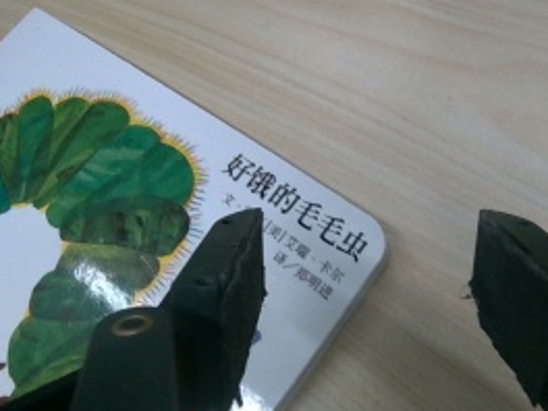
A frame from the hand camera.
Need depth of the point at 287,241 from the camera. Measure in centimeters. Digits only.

15.1

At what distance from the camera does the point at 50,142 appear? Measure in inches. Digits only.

7.8

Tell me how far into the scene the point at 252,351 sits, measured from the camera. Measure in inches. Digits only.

5.6

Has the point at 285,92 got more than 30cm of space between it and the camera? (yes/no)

no

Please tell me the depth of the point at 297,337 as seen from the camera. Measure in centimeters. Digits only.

13.9

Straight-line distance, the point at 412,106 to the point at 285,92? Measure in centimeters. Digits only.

4.9

